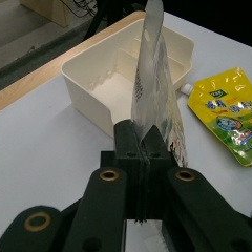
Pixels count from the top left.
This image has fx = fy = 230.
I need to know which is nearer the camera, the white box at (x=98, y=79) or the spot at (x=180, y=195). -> The spot at (x=180, y=195) is closer.
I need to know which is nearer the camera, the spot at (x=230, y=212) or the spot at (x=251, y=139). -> The spot at (x=230, y=212) is closer.
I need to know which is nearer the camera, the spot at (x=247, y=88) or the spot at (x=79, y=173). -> The spot at (x=79, y=173) is closer.
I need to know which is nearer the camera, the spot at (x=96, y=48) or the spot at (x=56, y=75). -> The spot at (x=96, y=48) is closer.
